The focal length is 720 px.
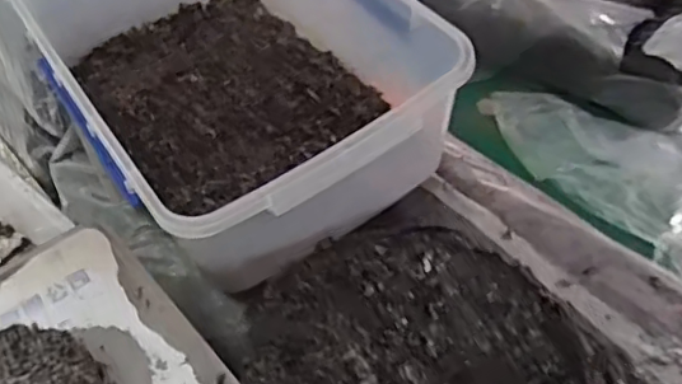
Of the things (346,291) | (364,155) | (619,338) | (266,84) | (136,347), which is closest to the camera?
(346,291)

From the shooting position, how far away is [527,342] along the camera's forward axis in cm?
34.8

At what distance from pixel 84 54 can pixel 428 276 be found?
1.932 ft

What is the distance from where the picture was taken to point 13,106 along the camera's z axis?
945mm

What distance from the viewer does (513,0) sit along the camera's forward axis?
2102 millimetres

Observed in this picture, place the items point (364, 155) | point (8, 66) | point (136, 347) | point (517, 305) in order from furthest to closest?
1. point (8, 66)
2. point (364, 155)
3. point (136, 347)
4. point (517, 305)

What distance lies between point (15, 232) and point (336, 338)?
0.645m

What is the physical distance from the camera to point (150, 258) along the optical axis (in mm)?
731

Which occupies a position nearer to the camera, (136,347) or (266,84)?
(136,347)

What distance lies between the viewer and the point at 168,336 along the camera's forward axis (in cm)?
52.7

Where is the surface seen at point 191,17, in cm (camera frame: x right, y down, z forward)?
(-18.3, -21.2, 85.7)

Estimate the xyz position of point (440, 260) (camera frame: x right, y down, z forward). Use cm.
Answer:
(4.8, 3.5, 38.2)

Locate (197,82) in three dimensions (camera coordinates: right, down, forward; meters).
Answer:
(-0.155, -0.117, 0.754)

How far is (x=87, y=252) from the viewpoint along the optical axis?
56.9 centimetres

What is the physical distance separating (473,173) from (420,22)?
200mm

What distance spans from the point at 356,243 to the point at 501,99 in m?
1.731

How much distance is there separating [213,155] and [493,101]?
1496 millimetres

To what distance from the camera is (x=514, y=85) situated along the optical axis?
7.202 feet

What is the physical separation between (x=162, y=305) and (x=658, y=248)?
1487 millimetres

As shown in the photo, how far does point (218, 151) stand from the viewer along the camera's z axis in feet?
2.253

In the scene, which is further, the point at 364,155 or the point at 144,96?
the point at 144,96

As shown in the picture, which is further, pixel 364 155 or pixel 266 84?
pixel 266 84

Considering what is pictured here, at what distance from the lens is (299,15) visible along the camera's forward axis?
82.9 centimetres
